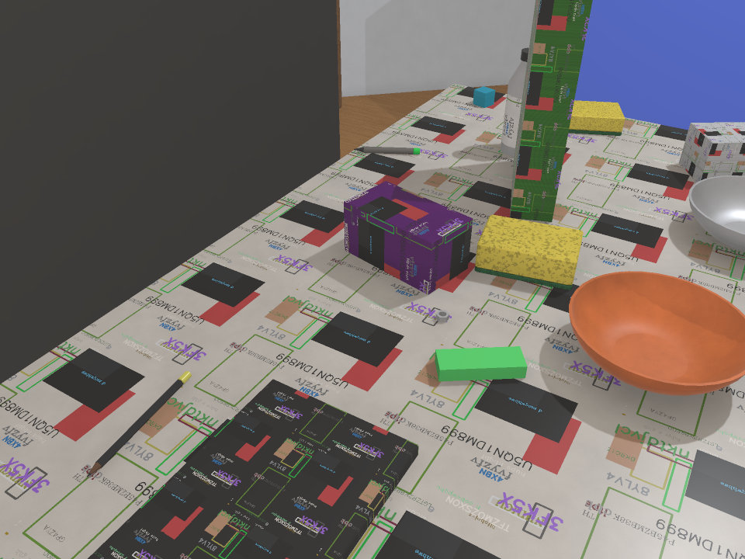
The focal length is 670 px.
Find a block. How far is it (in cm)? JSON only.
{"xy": [483, 97], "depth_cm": 123.5}
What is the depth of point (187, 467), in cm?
55.0
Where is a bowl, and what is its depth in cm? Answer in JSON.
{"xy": [660, 332], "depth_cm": 70.6}
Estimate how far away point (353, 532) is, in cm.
50.2
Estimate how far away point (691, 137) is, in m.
1.014
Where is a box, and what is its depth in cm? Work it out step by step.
Pixel: (407, 236)
Edges: (344, 210), (467, 263)
Span in the image = √((467 - 344)² + (263 - 210)²) = 134 px
True span ≈ 16.1 cm
Depth = focal length × true span / span in the image = 670 × 16.1 / 134 = 80.5 cm
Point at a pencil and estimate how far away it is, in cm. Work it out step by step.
Pixel: (140, 422)
Edges: (87, 476), (189, 372)
Span in the image = √((189 - 87)² + (476 - 372)²) = 146 px
True span ≈ 13.2 cm
Depth = focal length × true span / span in the image = 670 × 13.2 / 146 = 60.6 cm
